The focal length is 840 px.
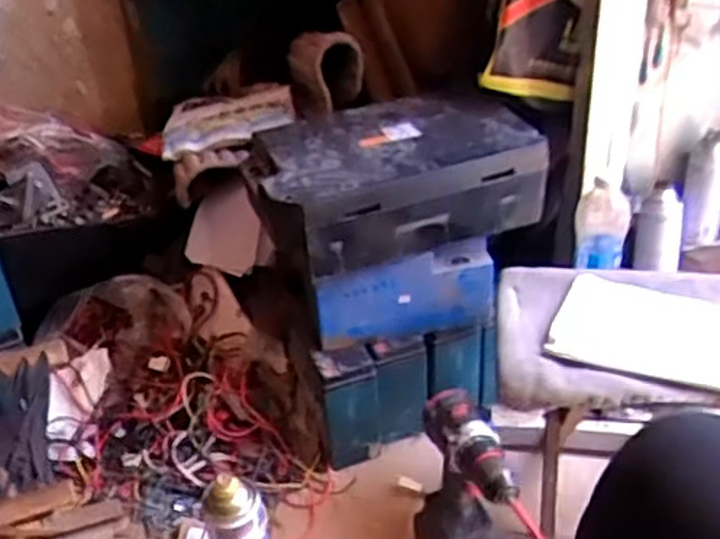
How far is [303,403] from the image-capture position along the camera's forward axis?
1206mm

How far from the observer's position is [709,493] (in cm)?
43.9

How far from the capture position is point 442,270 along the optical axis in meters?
1.094

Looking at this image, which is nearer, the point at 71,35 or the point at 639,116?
the point at 639,116

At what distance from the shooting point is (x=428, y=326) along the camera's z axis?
1133mm

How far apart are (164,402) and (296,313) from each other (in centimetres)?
23.2

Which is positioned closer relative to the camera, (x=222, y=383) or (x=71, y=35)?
(x=222, y=383)

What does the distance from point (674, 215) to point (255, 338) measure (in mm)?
653

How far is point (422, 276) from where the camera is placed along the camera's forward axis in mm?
1087

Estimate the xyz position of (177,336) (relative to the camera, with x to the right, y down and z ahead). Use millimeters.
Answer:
(-286, 105, 1300)

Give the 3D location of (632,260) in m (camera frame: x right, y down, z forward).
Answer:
(0.412, -0.014, 1.273)

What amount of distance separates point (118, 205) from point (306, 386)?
17.55 inches

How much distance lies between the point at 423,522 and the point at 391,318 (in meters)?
0.261

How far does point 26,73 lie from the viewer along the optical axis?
5.040 ft

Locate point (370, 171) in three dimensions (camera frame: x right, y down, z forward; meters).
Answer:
(0.012, -0.118, 1.007)

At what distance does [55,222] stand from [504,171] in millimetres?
697

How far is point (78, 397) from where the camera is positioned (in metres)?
1.213

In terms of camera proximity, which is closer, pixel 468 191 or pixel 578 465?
pixel 468 191

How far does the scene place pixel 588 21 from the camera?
3.805ft

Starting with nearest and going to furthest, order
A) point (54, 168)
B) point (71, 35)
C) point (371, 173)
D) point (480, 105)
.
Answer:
point (371, 173), point (480, 105), point (54, 168), point (71, 35)

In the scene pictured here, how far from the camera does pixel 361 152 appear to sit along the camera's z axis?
41.02 inches

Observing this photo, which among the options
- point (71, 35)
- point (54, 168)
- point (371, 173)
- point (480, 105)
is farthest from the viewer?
point (71, 35)

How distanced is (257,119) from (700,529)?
3.251 ft
